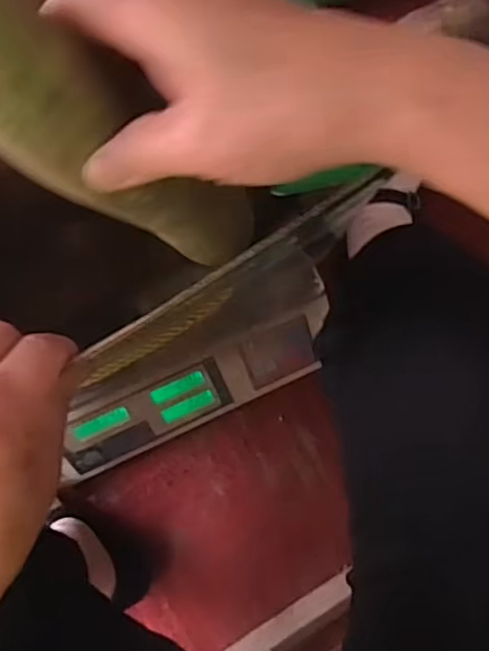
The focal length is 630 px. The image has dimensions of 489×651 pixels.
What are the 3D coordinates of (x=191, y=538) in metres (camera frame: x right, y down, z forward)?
(-0.056, 0.232, 0.696)

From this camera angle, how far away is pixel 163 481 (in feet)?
2.30

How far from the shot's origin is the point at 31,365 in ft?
0.79

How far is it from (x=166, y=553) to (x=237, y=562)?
7.9 cm

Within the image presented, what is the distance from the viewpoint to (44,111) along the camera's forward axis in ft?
0.71

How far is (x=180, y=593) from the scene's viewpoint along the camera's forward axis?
68.9 cm

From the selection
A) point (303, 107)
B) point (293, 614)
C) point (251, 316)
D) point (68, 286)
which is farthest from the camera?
point (293, 614)

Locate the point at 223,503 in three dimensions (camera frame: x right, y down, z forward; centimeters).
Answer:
(-2.2, 19.7, 70.4)

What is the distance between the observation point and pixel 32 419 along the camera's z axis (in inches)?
9.37

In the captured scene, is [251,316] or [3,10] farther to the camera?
[251,316]

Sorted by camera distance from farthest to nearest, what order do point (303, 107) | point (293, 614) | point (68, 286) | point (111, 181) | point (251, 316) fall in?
point (293, 614) → point (251, 316) → point (68, 286) → point (111, 181) → point (303, 107)

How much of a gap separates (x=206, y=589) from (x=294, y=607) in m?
0.10

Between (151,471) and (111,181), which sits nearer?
(111,181)

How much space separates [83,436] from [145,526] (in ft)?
0.42

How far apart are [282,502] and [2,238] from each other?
41.1 centimetres

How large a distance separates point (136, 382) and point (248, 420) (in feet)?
0.46

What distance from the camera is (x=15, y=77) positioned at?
206 mm

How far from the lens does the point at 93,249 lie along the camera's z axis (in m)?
0.56

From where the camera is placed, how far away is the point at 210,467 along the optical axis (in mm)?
703

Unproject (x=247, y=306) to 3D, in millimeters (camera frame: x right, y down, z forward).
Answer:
(4, -19, 606)

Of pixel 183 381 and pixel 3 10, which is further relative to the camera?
pixel 183 381

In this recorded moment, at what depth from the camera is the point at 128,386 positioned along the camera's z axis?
0.64 m

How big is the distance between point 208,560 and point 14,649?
26.8cm
